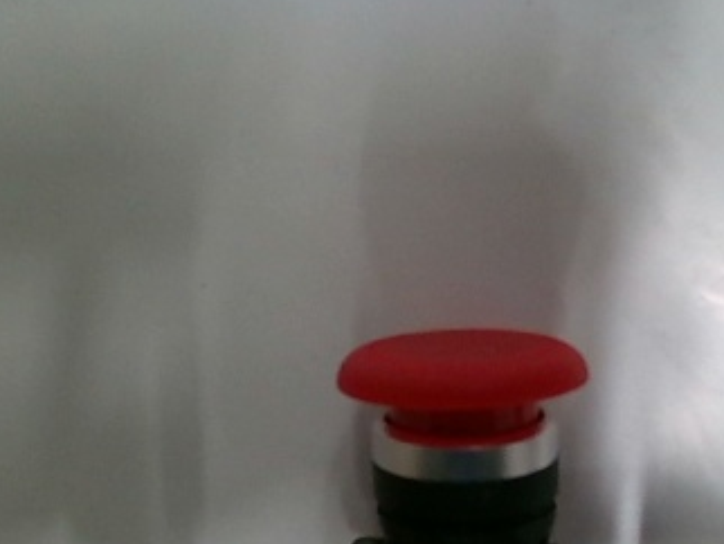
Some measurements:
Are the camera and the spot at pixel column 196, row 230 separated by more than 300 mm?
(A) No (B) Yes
A
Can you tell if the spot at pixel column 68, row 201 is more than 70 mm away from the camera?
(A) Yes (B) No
A
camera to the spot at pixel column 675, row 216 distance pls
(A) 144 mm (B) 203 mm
A
